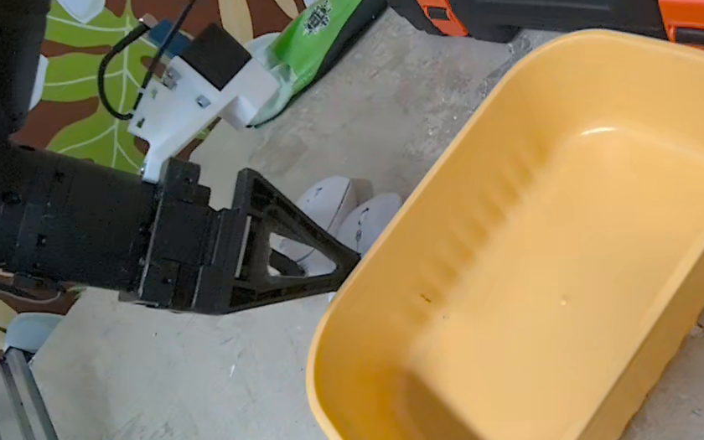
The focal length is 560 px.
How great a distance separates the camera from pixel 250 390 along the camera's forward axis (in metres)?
0.441

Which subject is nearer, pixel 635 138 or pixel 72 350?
pixel 635 138

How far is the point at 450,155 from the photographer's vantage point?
331 millimetres

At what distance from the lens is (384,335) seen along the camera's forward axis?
0.341 meters

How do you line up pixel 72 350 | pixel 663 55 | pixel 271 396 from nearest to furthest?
pixel 663 55 → pixel 271 396 → pixel 72 350

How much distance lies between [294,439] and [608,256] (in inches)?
9.14

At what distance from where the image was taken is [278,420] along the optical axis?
0.406m

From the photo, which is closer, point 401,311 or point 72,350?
point 401,311

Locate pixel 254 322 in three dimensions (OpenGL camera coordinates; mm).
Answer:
(-70, -76, -480)

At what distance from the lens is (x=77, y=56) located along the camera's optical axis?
2.253 ft

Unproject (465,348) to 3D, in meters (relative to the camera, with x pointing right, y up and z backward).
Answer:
(0.068, -0.072, -0.331)

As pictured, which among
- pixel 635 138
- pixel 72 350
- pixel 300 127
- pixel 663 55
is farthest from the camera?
pixel 72 350

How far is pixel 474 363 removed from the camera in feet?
1.052

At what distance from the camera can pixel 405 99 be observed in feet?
1.661

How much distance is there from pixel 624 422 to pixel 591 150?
0.566 feet

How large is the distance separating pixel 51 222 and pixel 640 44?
0.291 metres

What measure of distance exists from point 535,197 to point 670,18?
0.412 feet

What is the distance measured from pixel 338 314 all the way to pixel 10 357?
527 mm

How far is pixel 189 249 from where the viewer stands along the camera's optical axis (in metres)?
0.302

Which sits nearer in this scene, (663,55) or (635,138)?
(663,55)

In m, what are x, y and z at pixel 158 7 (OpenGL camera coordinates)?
(-0.187, 0.205, -0.708)

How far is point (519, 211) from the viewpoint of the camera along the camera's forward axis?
35.1 cm

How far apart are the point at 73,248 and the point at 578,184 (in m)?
0.264
